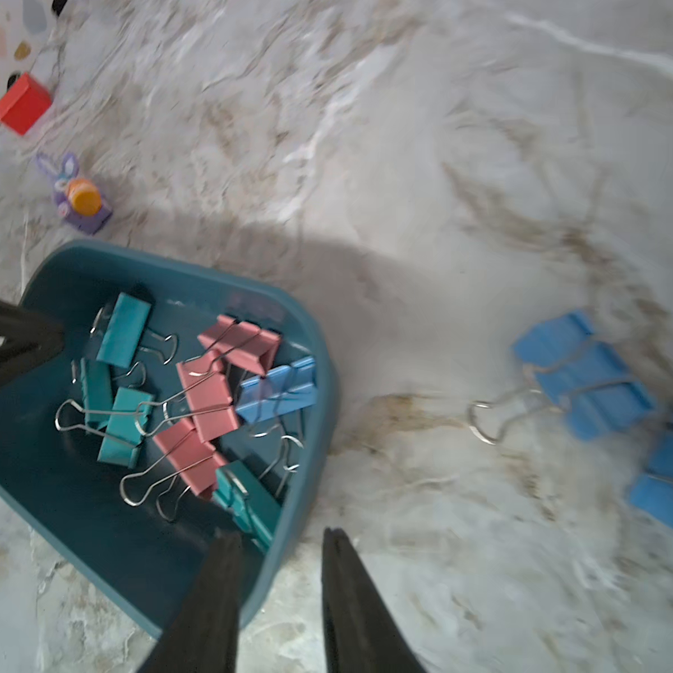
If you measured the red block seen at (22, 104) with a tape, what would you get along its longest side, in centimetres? Roughly 6.4 centimetres at its longest.
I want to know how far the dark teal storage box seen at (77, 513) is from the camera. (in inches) 9.6 inches, roughly.
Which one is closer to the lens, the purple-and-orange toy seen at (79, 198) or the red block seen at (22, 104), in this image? Pretty sure it's the purple-and-orange toy.
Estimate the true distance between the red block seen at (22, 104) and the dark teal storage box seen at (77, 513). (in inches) About 17.6 inches, straight-line.
